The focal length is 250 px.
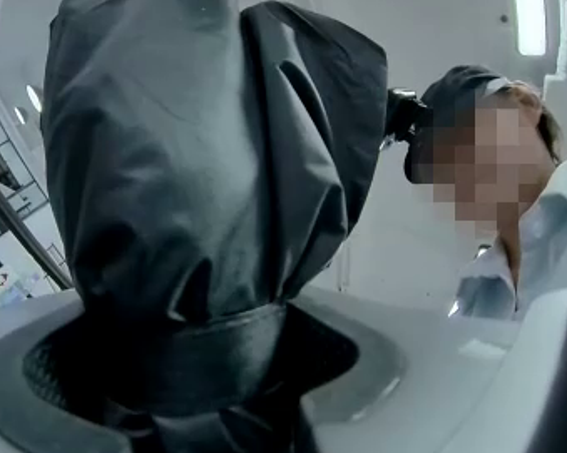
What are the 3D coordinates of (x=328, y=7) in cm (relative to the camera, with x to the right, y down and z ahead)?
(48.7, -164.5, 158.5)

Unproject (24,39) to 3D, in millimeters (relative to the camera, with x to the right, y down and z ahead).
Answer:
(-4378, -3176, 2023)

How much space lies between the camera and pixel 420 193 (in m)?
2.63

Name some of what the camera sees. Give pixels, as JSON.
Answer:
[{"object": "umbrella", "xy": [201, 157]}]

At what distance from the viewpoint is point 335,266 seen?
12.905 ft

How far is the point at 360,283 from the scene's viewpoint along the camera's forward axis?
13.315ft

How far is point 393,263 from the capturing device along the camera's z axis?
3.52m

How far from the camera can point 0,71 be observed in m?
2.48

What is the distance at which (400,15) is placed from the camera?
1478 millimetres

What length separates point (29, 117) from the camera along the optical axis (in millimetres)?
3519

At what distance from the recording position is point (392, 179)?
2.63 m
